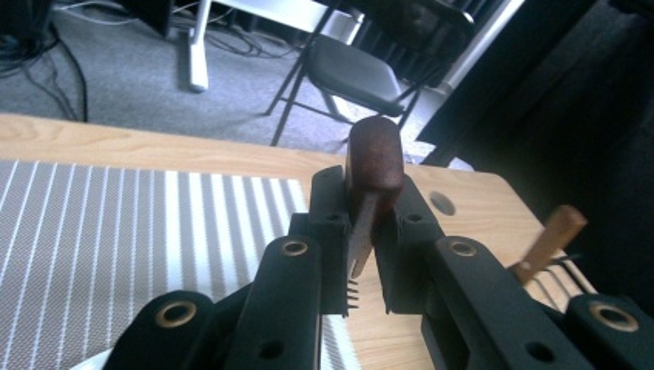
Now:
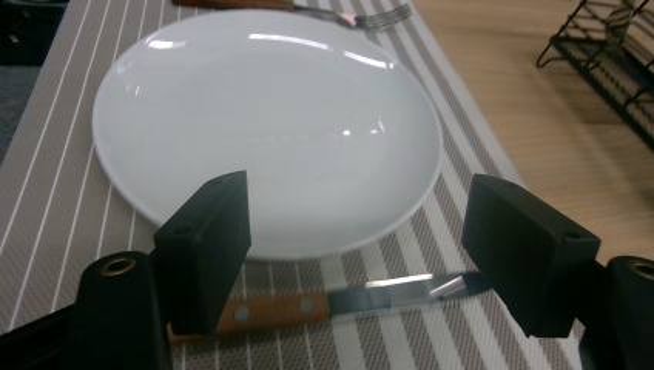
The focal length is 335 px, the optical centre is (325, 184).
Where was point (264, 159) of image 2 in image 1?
out of view
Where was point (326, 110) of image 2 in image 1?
out of view
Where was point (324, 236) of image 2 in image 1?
out of view
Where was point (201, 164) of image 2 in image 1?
out of view
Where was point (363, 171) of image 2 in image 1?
out of view
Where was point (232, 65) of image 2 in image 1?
out of view
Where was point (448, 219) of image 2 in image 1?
out of view
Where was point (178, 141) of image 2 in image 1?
out of view
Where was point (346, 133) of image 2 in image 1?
out of view
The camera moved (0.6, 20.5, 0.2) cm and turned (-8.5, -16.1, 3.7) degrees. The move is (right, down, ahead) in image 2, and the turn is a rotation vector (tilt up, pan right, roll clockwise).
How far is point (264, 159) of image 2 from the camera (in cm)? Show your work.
Match in image 1: out of view, so can't triangulate
Estimated depth ≈ 19.7 cm
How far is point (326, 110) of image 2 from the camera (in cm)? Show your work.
Match in image 1: out of view, so can't triangulate
Estimated depth ≈ 22.9 cm
